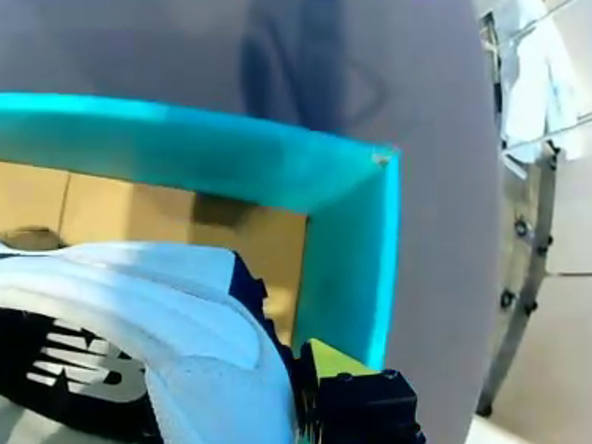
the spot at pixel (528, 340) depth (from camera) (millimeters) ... 1124
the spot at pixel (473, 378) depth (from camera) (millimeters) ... 318
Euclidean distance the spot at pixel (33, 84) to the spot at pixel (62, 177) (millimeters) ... 118
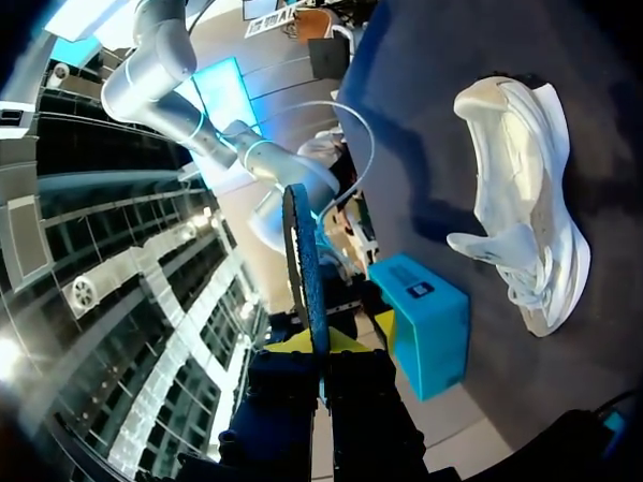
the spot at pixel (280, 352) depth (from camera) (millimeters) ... 84
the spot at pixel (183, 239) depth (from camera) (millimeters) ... 4456
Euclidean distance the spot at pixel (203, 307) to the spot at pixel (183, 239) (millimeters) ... 1581
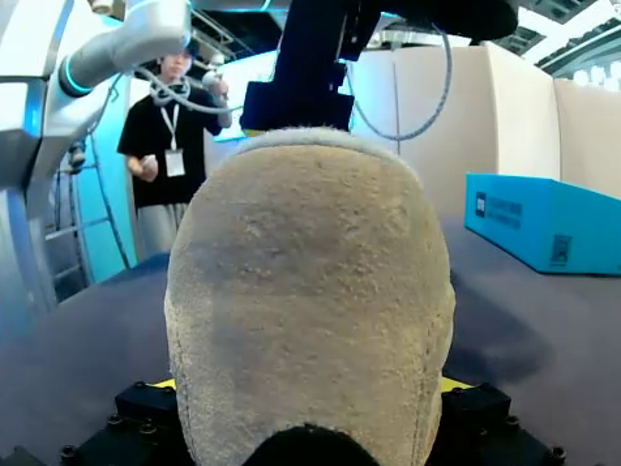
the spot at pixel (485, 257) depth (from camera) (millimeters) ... 381
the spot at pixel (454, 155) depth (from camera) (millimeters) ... 1559
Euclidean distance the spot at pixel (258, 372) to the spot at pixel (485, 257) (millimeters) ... 445
